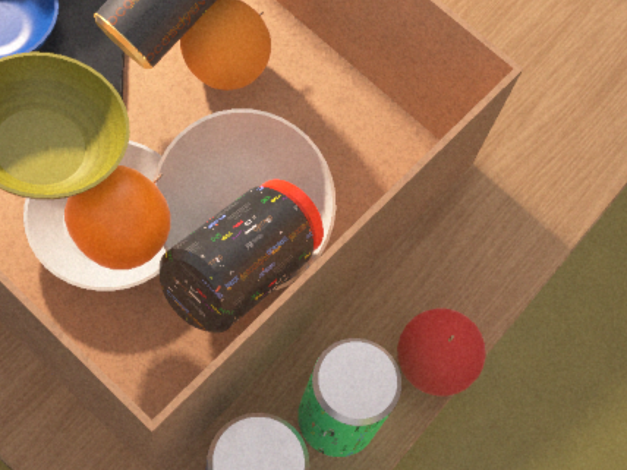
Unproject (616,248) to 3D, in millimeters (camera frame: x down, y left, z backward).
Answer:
(23, -523, -2030)

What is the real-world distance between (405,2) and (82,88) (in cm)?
27.0

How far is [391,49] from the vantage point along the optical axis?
1.017m

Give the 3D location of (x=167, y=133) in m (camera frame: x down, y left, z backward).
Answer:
(-0.091, 0.131, -1.041)

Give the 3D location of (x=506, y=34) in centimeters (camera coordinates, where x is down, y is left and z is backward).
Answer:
(-19.3, -18.5, -112.2)

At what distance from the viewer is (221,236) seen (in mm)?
888

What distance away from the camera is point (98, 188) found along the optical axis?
0.875 m

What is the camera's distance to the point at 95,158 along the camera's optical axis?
897 millimetres

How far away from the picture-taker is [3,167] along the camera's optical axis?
2.886 feet

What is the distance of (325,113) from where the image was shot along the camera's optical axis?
3.497 feet

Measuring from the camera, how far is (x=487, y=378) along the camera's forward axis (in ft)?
6.284

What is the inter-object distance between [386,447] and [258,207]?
0.739 feet

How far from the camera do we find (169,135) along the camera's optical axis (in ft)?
3.415

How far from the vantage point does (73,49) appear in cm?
105.5
